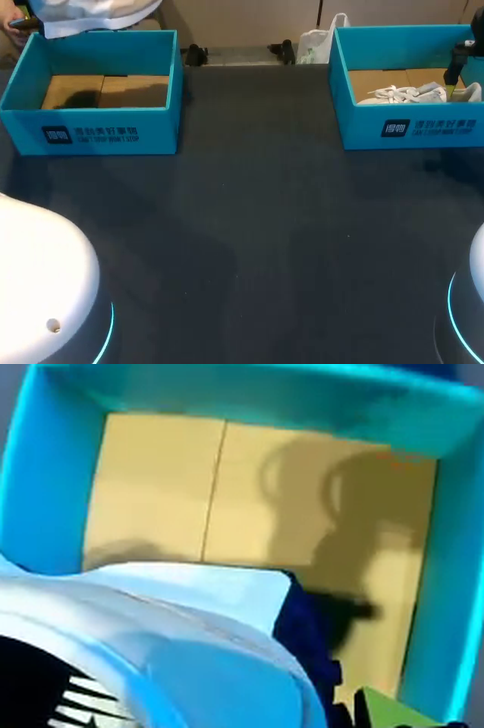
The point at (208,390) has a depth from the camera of 298mm.
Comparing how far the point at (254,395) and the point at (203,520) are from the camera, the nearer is the point at (254,395).
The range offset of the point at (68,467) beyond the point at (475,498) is 137mm.
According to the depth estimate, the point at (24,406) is 277mm from the camera.
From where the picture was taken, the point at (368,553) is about 345mm away.
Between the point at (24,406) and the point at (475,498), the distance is 360mm.
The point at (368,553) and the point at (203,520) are 161mm apart.
